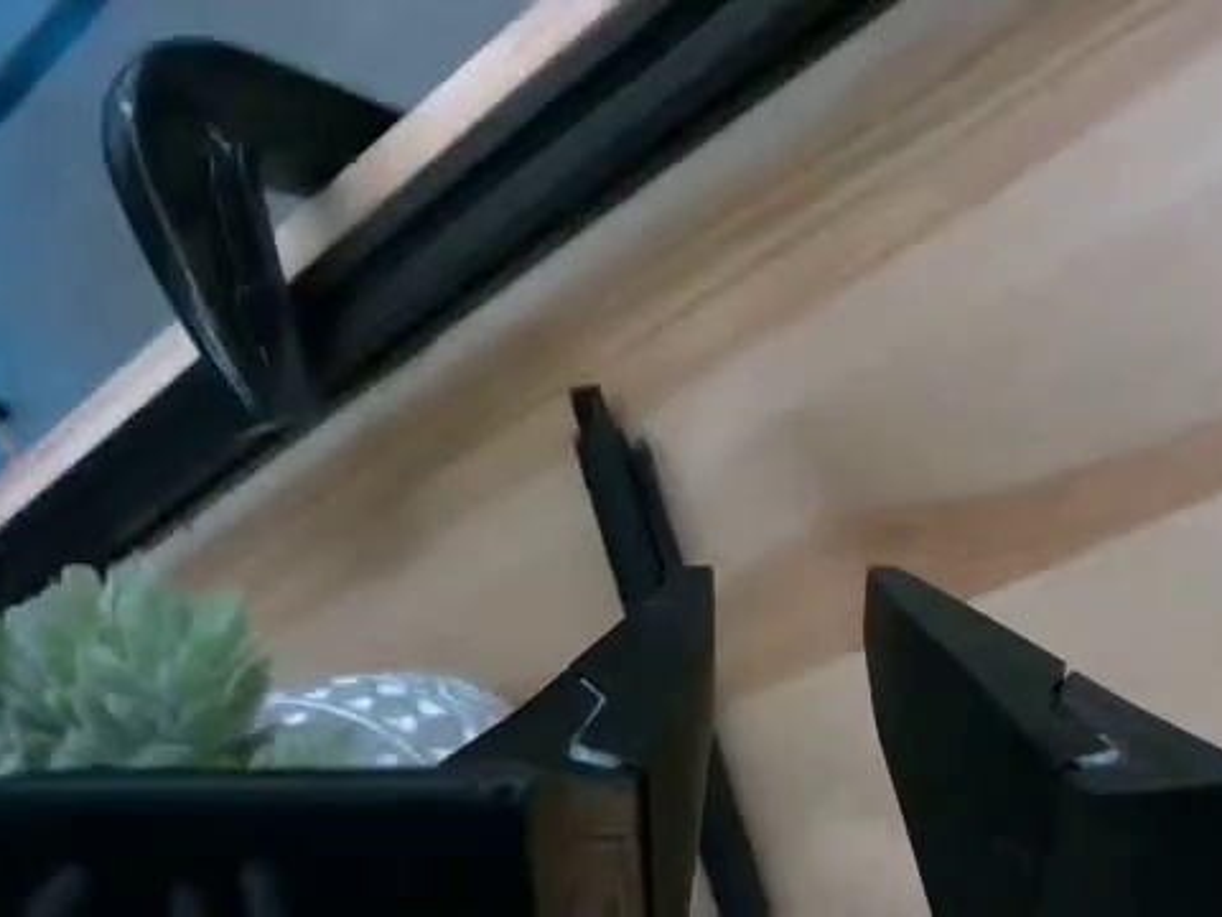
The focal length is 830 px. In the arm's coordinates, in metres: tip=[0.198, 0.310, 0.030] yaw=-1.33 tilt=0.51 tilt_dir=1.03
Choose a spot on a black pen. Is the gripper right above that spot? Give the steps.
Black pen: at (630, 497)
Going straight down, the gripper lands at: (875, 570)
Gap right in the image ≈ -0.047 m
Gap up in the image ≈ 0.013 m
Image right, in the arm's axes = (cos(yaw), sin(yaw)) = (cos(-1.33), sin(-1.33)) = (0.238, -0.971)
Image up, in the arm's axes = (-sin(yaw), cos(yaw)) = (0.971, 0.238)
Move = gap right × image right + gap up × image up = -0.047 × (0.238, -0.971) + 0.013 × (0.971, 0.238) = (0.001, 0.049) m
Goal = tip + move = (0.198, 0.310) + (0.001, 0.049) = (0.199, 0.359) m
Distance to move = √(0.001² + 0.049²) = 0.049 m
Lined up (within 0.02 m)? 0.049 ≥ 0.02, so no
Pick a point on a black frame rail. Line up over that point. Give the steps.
Black frame rail: at (546, 154)
Going straight down, the gripper lands at: (875, 570)
Gap right in the image ≈ -0.059 m
Gap up in the image ≈ 0.079 m
Image right, in the arm's axes = (cos(yaw), sin(yaw)) = (cos(-1.33), sin(-1.33)) = (0.238, -0.971)
Image up, in the arm's axes = (-sin(yaw), cos(yaw)) = (0.971, 0.238)
Move = gap right × image right + gap up × image up = -0.059 × (0.238, -0.971) + 0.079 × (0.971, 0.238) = (0.063, 0.076) m
Goal = tip + move = (0.198, 0.310) + (0.063, 0.076) = (0.261, 0.386) m
Distance to move = √(0.063² + 0.076²) = 0.099 m
Lined up to begin with (within 0.02 m)? 0.099 ≥ 0.02, so no
